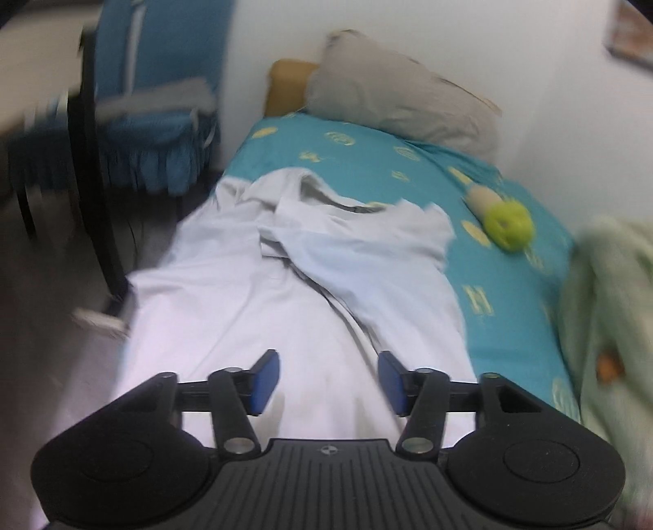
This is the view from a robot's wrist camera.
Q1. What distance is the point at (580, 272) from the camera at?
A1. 0.358 m

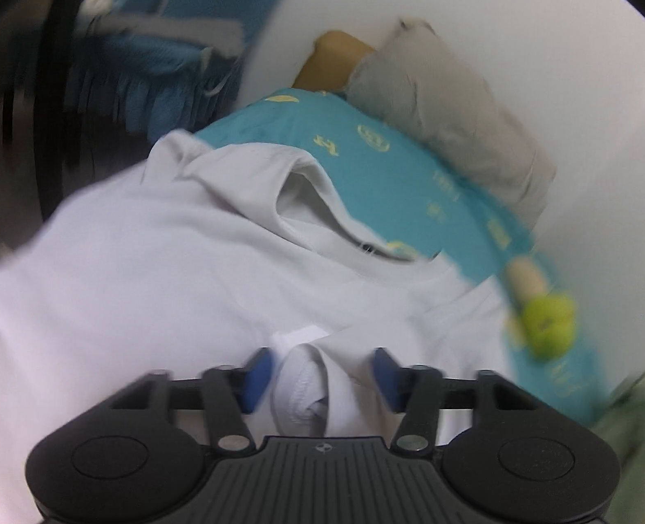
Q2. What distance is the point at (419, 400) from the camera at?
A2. 0.077 m

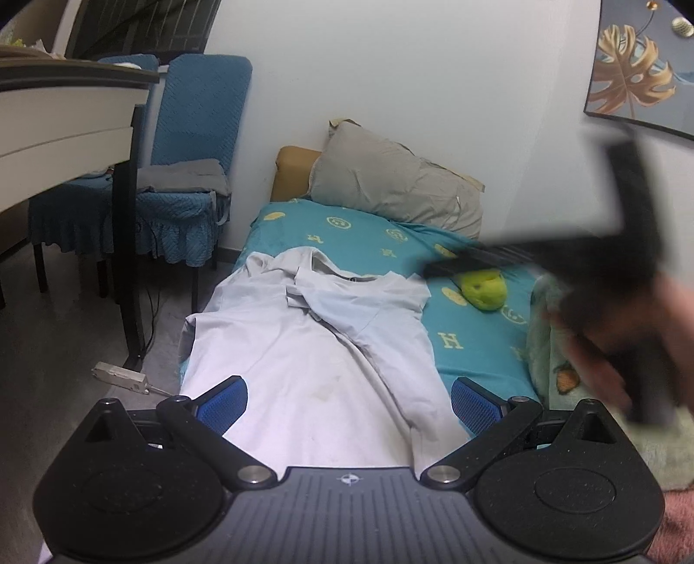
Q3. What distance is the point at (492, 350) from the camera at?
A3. 0.592 m

